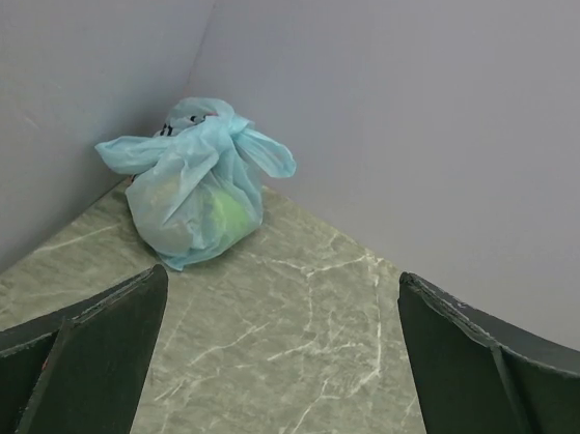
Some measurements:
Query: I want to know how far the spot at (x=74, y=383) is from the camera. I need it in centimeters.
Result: About 8.9 cm from the camera.
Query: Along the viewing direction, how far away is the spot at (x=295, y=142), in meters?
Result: Roughly 0.730 m.
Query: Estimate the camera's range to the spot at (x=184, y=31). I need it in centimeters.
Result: About 60.2 cm from the camera.
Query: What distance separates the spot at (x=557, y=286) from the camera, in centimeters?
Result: Roughly 73.0 cm from the viewpoint.
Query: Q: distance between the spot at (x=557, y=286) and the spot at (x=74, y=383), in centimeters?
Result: approx 84.5 cm
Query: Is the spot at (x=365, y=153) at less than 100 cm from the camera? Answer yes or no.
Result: Yes
